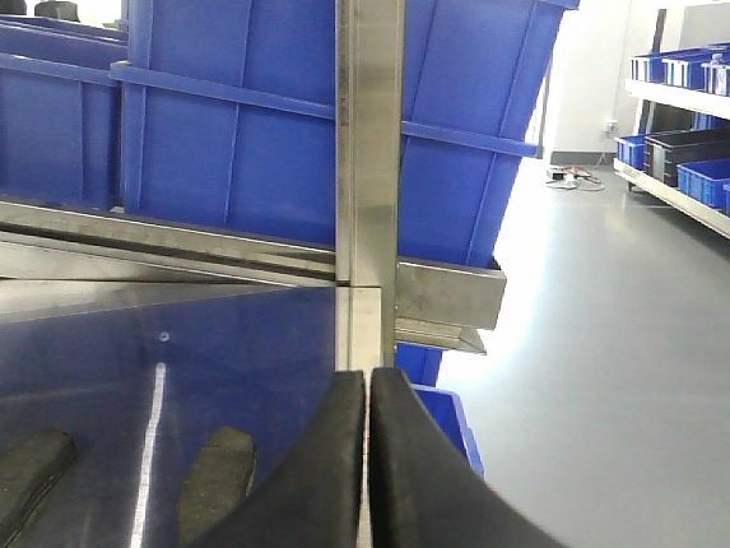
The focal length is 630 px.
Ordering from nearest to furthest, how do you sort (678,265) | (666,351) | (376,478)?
(376,478)
(666,351)
(678,265)

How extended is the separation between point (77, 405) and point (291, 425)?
0.494 ft

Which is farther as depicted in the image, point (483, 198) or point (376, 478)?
point (483, 198)

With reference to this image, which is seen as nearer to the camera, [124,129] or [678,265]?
[124,129]

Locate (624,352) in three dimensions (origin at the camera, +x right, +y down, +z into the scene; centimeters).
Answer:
(94.8, 28.6, 232.3)

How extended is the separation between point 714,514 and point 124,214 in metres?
1.54

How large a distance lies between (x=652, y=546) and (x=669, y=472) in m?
0.30

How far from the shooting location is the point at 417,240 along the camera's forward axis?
29.47 inches

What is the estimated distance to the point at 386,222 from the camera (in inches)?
25.17

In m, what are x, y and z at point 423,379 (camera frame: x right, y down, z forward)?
(0.118, 0.211, 1.270)

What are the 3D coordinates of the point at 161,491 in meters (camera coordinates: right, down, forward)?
(-0.116, 0.124, 0.367)

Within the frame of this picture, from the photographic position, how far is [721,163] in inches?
138.53

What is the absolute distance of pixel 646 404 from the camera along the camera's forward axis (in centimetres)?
200.4

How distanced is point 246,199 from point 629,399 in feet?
5.56

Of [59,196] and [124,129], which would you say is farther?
[59,196]

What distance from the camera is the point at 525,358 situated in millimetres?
2252

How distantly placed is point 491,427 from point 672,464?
1.582 ft

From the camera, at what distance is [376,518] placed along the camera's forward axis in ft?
0.30

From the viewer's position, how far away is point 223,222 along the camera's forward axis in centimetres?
73.6

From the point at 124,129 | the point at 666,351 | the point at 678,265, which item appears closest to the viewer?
the point at 124,129

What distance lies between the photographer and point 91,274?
2.176 feet

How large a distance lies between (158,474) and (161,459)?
1.4 centimetres

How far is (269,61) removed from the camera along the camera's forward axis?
672mm
